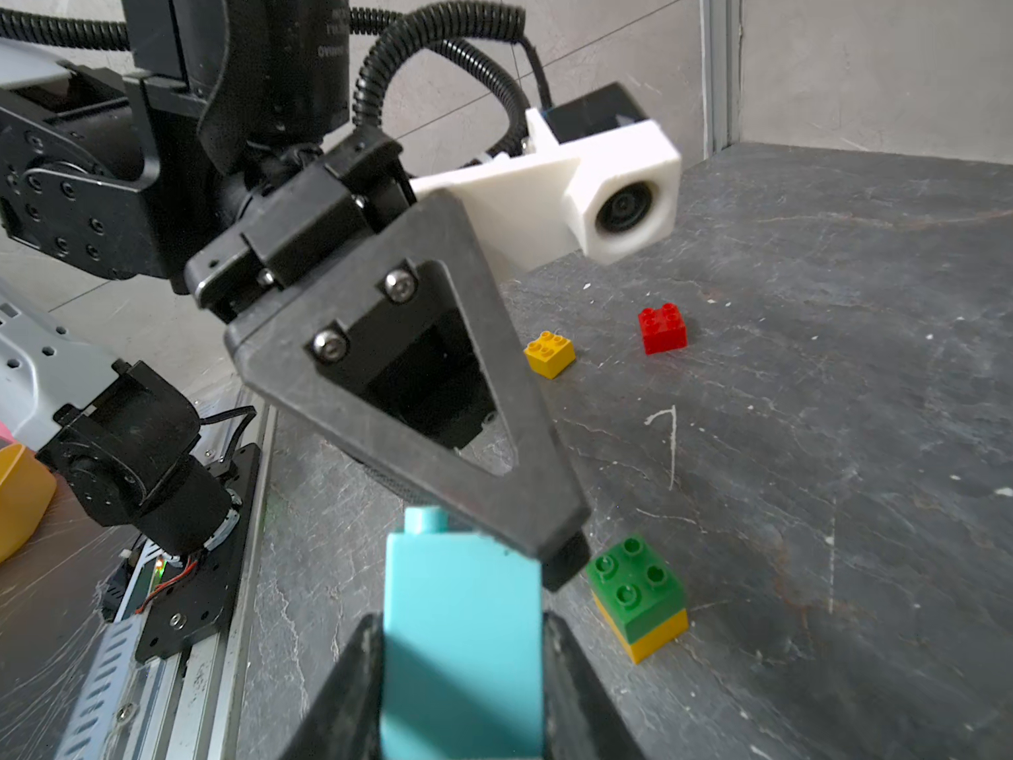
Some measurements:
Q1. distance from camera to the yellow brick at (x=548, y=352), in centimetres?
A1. about 38.4 cm

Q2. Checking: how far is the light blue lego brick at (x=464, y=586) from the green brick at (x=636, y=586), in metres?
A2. about 0.145 m

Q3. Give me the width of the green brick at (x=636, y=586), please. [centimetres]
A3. about 3.3 cm

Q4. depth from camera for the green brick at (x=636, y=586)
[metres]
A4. about 0.198 m

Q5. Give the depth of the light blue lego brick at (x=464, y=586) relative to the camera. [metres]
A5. about 0.084 m

